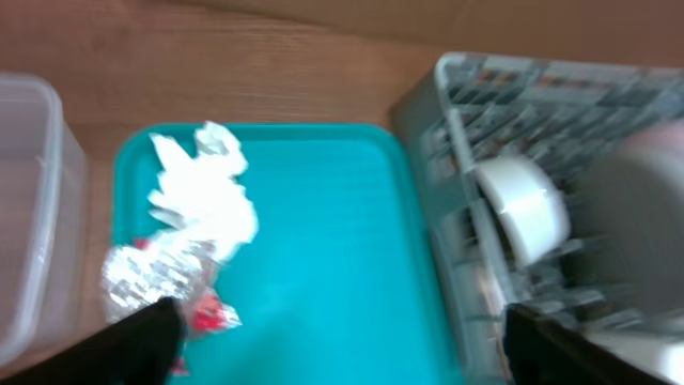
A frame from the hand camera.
The distance from the camera to the spot at (283, 99) minus the distance to the spot at (20, 124) comes out to 15.1 centimeters.
In camera coordinates, the spot at (206, 347) has a depth of 30.3 centimeters.
The camera is separated from the spot at (391, 157) by 42.6 centimeters.
The distance of the spot at (20, 124) from the spot at (184, 74) is about 16.2 centimeters.
In this photo, of the spot at (107, 185) and the spot at (184, 74), the more distant one is the spot at (184, 74).
The distance between the camera and the spot at (385, 138) comes out to 42.4 centimeters.
Going straight from the spot at (391, 157) to the spot at (283, 99) covers 14.8 centimeters.
